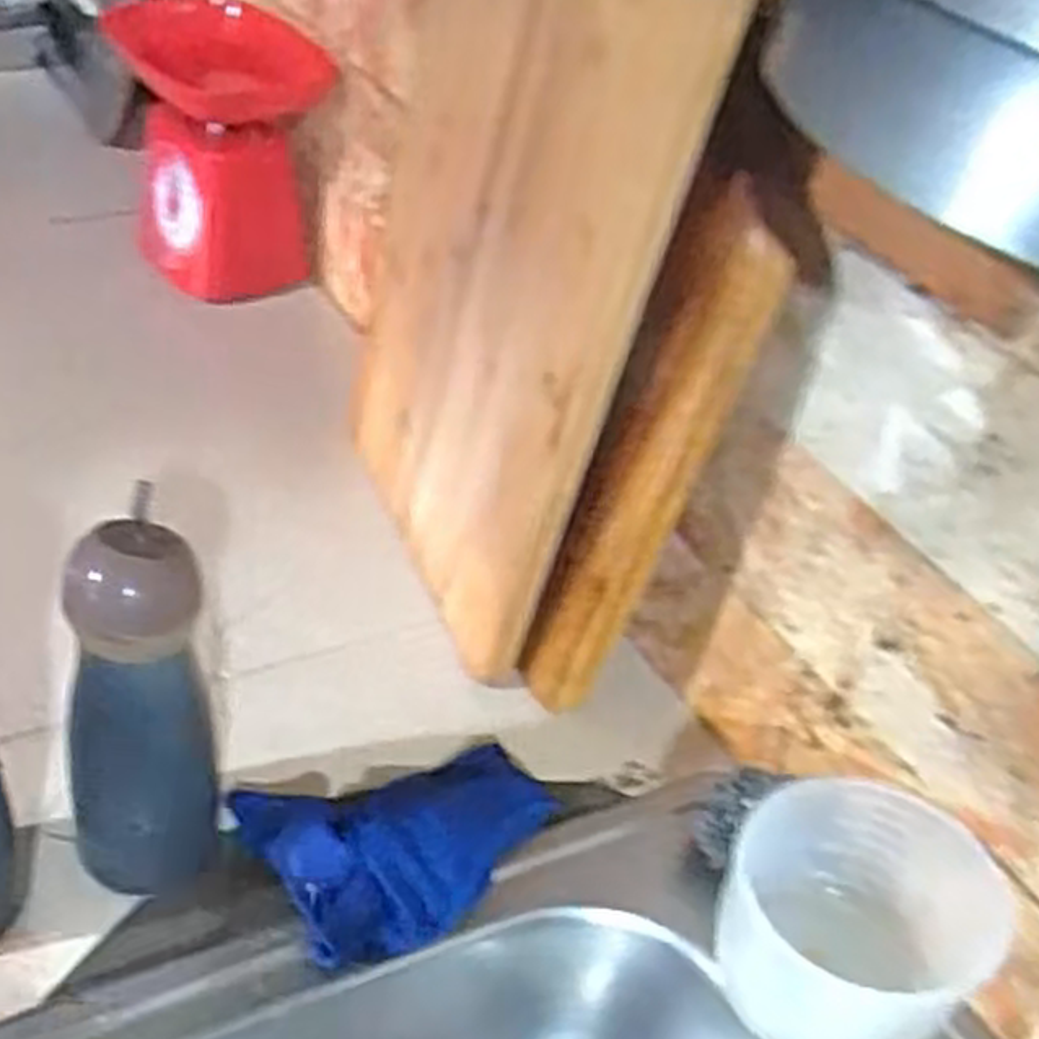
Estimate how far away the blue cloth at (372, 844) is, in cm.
63.4
